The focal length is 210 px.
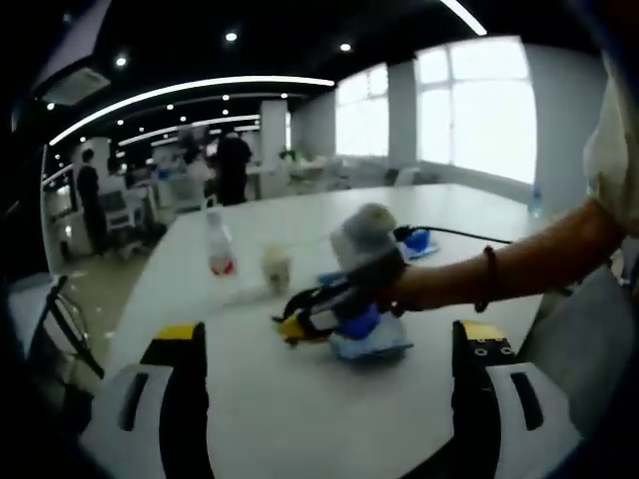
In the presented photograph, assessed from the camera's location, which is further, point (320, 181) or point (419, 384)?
point (320, 181)

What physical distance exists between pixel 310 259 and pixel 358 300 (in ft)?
0.996

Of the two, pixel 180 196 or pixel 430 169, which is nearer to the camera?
pixel 180 196

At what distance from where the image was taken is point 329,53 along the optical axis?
9.621 ft

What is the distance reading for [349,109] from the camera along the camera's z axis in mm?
3821

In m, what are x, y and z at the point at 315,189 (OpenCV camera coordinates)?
(-0.179, -0.621, 2.911)

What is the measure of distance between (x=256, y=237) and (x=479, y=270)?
24.29 inches

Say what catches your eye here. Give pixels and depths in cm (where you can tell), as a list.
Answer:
- packet (374, 344): 26.9 cm
- table (300, 419)
- black chair (60, 320)
- cup (277, 267): 35.8 cm

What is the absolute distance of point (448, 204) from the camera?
42.06 inches

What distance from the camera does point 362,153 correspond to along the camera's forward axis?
380.8 centimetres

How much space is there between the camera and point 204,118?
4.816 meters

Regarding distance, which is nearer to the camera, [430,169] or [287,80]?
[430,169]

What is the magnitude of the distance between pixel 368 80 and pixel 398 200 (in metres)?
3.307

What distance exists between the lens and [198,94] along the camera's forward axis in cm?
343.5

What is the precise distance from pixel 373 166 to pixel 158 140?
5.717 metres

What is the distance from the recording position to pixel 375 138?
3.413 m

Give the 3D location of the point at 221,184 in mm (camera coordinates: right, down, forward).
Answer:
(-1369, -636, 2428)

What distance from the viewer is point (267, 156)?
5267mm
